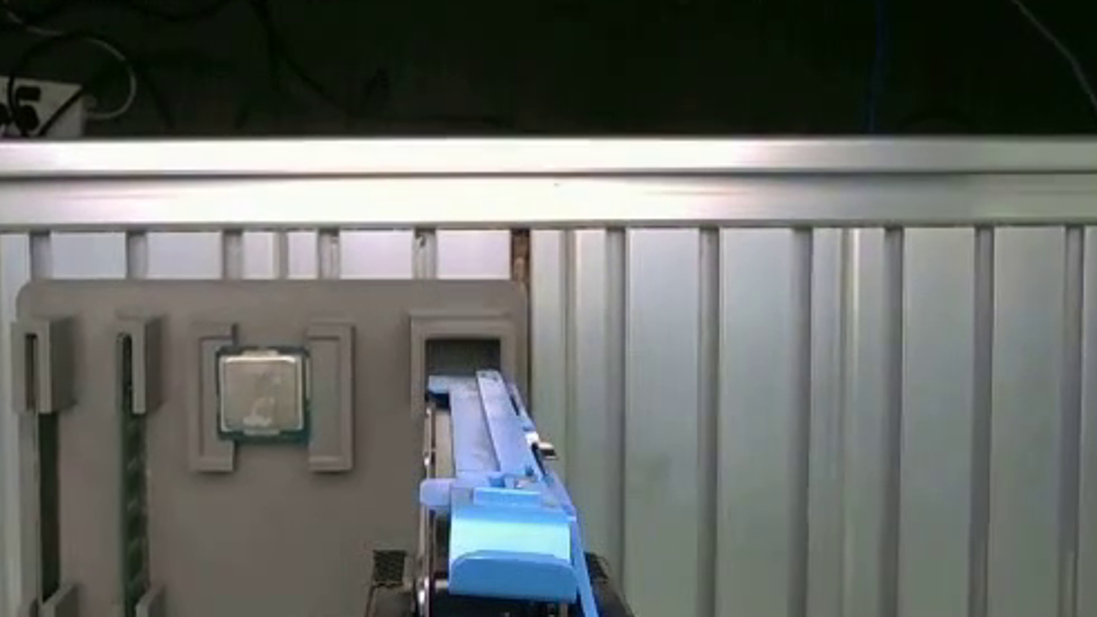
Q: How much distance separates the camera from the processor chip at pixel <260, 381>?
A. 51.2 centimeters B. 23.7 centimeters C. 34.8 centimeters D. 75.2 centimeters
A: C. 34.8 centimeters
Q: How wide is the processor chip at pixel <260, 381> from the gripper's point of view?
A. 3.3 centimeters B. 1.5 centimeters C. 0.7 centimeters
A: A. 3.3 centimeters
